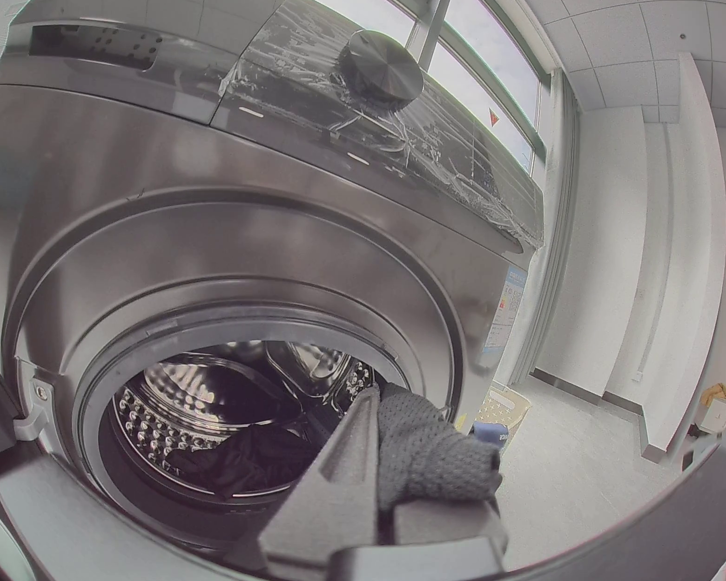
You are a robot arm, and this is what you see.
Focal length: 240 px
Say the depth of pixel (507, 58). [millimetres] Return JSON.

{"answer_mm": 1114}

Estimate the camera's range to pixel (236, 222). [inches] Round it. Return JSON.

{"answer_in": 5}

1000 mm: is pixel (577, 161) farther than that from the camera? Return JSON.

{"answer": true}

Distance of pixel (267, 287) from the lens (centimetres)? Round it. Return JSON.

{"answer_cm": 15}

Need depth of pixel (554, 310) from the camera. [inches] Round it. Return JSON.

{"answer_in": 70}

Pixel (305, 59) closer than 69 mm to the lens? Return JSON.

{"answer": false}

